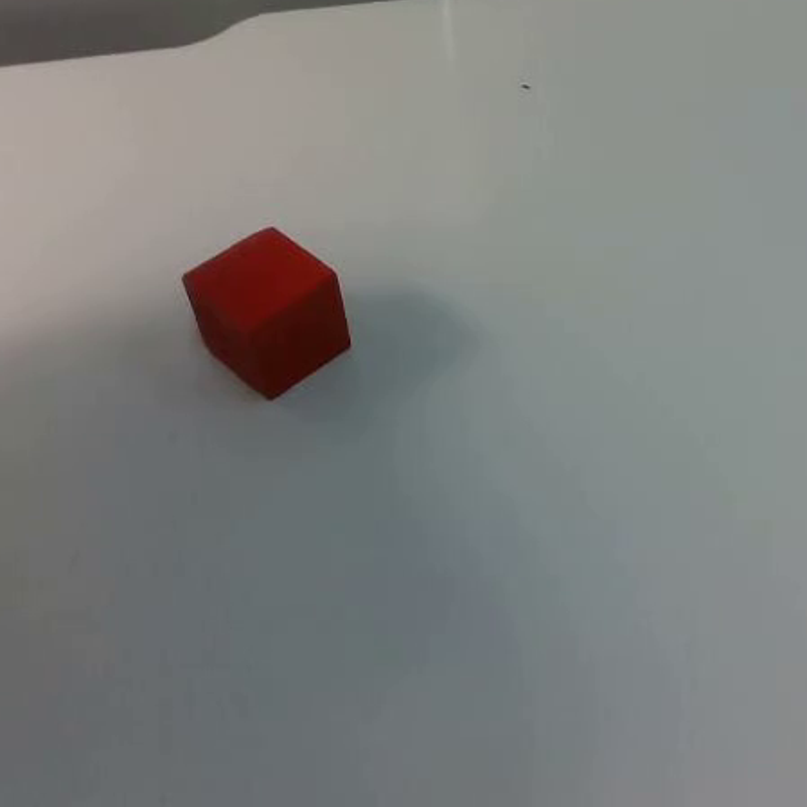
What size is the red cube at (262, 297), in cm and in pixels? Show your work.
True size ≈ 6.7 cm
Edge pixels: (230, 248), (312, 372)
Size in the image = sqrt((312 - 230)^2 + (372 - 248)^2) = 149 px
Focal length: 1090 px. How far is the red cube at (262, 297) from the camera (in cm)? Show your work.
Distance = focal length * true size / size in the image = 1090 * 6.7 / 149 = 49.0 cm
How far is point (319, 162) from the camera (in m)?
0.626
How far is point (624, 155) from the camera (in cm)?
62.9
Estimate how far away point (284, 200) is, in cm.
60.4
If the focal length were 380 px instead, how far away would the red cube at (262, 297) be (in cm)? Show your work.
Distance = focal length * true size / size in the image = 380 * 6.7 / 149 = 17.1 cm
